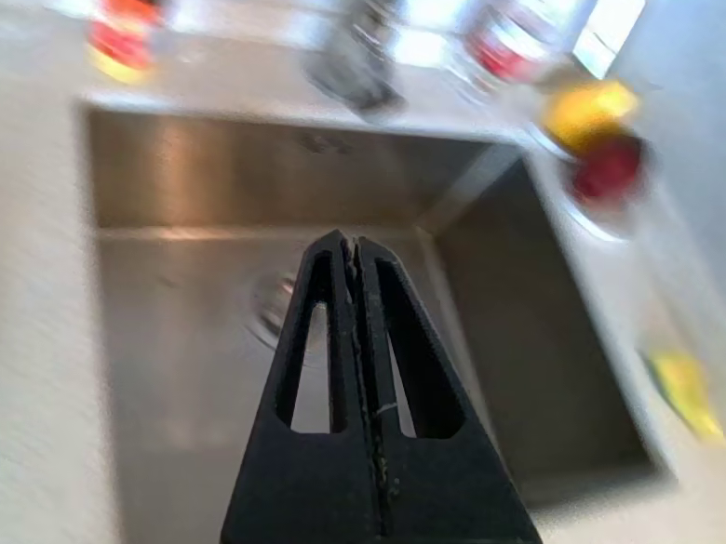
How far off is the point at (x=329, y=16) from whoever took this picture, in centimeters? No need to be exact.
59

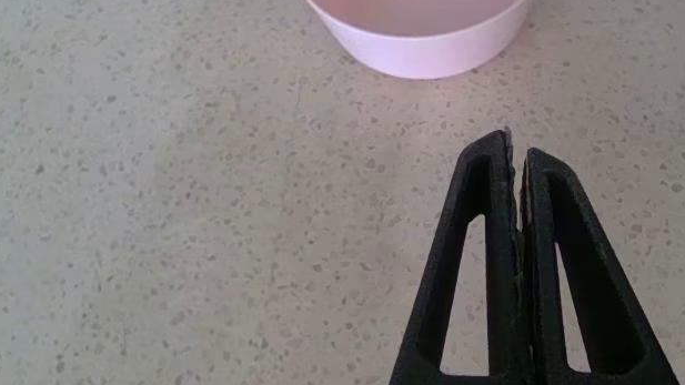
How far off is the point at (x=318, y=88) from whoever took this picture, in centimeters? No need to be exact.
36

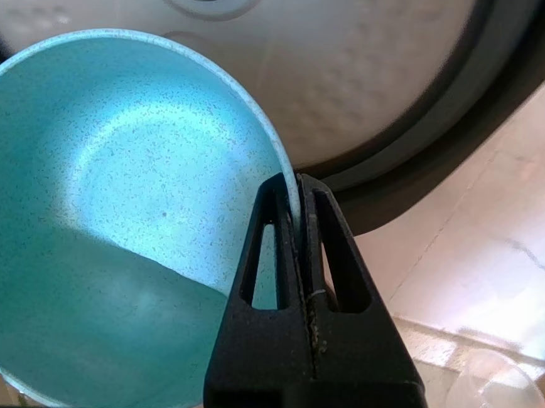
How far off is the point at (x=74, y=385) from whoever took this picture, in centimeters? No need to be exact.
14

